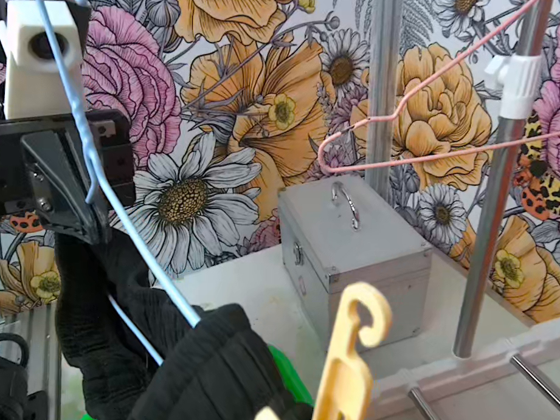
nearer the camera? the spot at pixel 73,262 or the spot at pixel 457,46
the spot at pixel 73,262

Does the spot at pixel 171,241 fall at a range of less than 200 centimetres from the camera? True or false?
true

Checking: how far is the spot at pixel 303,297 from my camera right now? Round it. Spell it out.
sixty-nine centimetres

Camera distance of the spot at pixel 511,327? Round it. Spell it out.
sixty-five centimetres

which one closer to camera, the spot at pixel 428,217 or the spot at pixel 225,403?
the spot at pixel 225,403

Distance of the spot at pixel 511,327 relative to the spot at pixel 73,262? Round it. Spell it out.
sixty-five centimetres

